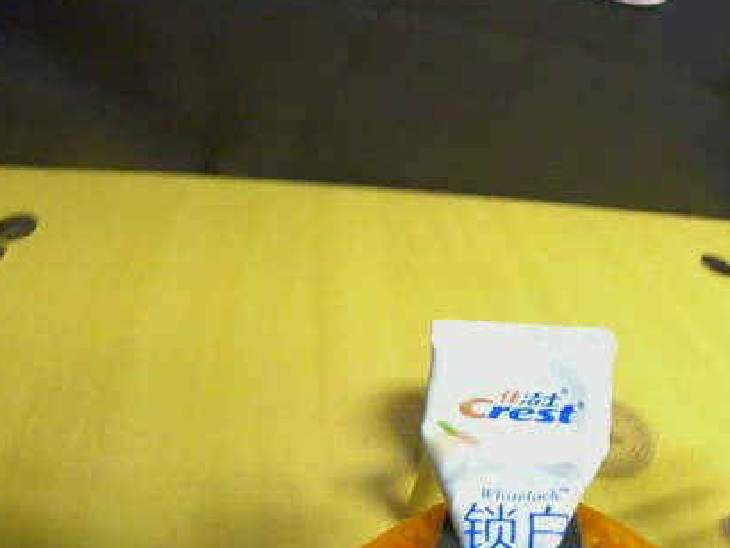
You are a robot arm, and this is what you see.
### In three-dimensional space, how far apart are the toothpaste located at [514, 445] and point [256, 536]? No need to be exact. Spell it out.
twenty-four centimetres

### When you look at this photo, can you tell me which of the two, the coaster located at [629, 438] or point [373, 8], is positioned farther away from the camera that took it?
point [373, 8]

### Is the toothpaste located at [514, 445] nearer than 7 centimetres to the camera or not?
no

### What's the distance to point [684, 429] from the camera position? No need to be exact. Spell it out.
forty centimetres

